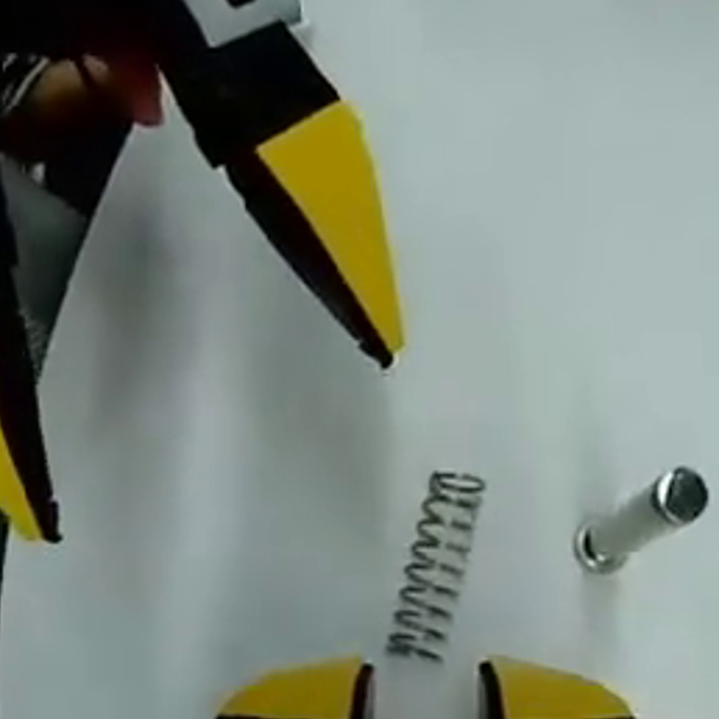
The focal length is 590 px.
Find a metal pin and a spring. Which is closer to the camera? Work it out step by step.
Metal pin: pixel (675, 500), depth ≈ 10.5 cm
Spring: pixel (441, 550), depth ≈ 15.9 cm
Comparison: 10.5 < 15.9
Closer to the camera: metal pin
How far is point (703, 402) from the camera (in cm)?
17.6
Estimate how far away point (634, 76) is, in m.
0.246
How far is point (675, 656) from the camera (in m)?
0.145
